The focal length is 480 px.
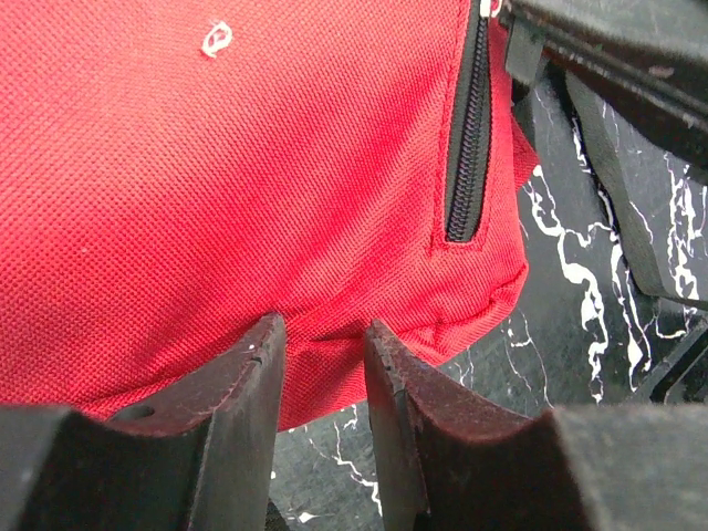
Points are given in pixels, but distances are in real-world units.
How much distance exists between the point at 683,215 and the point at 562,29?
29.1cm

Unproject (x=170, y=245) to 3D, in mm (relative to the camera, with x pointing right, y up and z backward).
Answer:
(-48, 5, -122)

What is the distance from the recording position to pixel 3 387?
0.381ft

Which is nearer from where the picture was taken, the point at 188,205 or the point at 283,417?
the point at 188,205

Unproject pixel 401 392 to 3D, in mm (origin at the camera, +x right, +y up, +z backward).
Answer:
(8, -23, -88)

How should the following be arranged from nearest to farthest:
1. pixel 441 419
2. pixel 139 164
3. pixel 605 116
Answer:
pixel 441 419 → pixel 139 164 → pixel 605 116

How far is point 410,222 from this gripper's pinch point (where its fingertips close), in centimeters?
4.4

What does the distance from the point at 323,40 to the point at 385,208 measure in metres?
0.05

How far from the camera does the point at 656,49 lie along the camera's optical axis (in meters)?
0.13

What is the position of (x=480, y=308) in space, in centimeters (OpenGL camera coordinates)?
(4.8, -1.6, -18.4)

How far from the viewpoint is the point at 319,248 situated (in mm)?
144

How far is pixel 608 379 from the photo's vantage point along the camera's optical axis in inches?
12.74

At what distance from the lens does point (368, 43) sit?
0.447 ft

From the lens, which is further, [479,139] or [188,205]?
[479,139]

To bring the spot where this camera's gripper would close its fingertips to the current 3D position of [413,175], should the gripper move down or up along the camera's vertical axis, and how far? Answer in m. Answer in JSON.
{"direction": "up", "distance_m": 0.047}

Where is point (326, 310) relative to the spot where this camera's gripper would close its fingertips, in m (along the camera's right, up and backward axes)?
(0.002, 0.005, -0.004)

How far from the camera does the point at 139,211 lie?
115 millimetres

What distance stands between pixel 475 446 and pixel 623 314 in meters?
0.33

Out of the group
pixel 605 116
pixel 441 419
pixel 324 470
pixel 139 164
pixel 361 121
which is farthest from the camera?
pixel 605 116

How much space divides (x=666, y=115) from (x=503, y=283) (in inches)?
2.93

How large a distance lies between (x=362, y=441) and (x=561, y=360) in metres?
0.14

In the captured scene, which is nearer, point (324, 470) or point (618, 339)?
point (324, 470)

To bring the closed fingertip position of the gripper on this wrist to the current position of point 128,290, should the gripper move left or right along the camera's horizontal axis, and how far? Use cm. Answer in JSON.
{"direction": "left", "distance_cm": 4.8}

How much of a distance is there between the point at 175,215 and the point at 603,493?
111 millimetres

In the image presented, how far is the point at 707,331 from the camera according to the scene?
0.39m

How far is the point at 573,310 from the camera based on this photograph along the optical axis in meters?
0.30

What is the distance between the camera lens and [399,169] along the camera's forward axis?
149 mm
